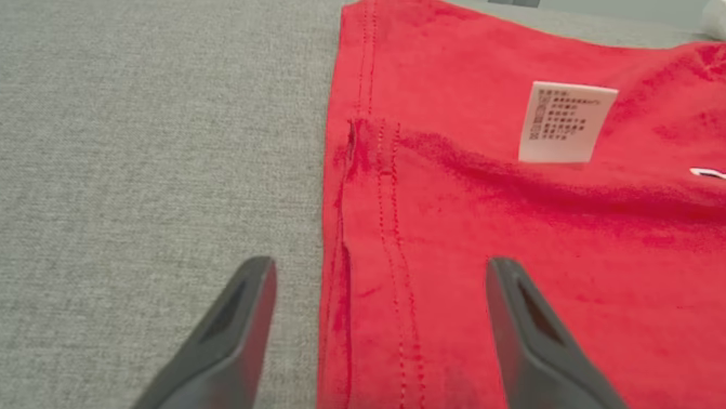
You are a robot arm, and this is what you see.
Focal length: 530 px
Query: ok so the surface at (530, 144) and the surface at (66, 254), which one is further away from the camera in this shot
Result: the surface at (530, 144)
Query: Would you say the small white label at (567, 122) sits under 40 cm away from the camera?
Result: yes
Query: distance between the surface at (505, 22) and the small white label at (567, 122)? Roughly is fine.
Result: 11 cm
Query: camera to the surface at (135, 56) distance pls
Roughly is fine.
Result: 24 cm
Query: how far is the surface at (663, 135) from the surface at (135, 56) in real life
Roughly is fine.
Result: 24 cm
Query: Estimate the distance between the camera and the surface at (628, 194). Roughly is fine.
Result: 17 cm
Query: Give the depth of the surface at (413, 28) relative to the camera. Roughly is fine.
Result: 26 cm
